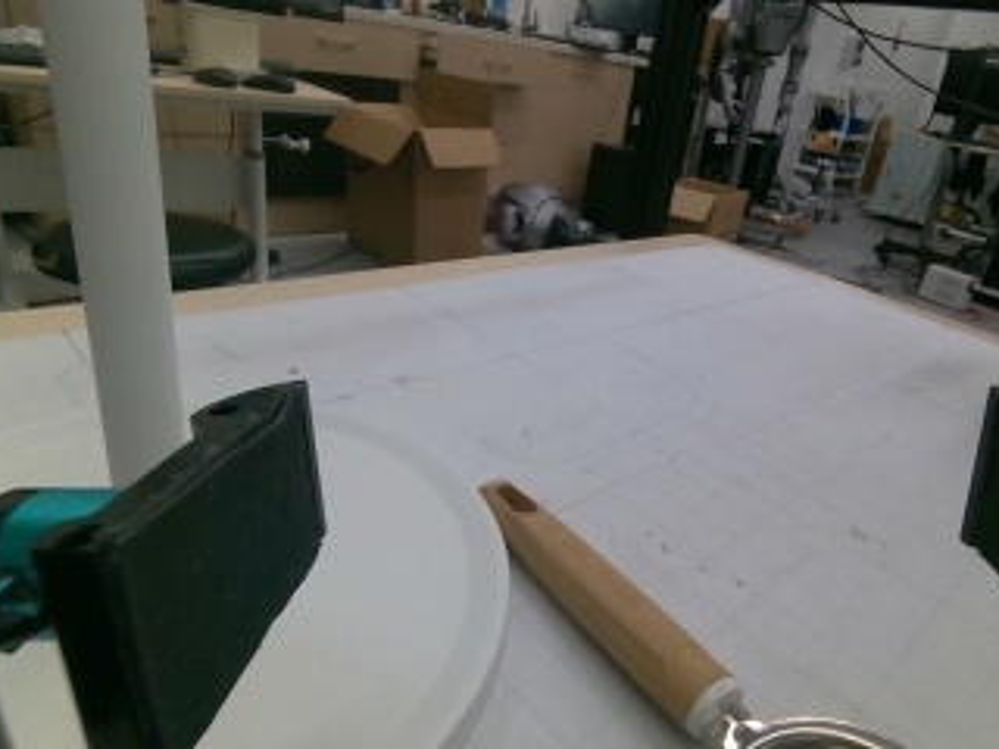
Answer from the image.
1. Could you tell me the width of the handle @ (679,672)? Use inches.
0.8 inches
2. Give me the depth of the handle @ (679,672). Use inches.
7.5 inches
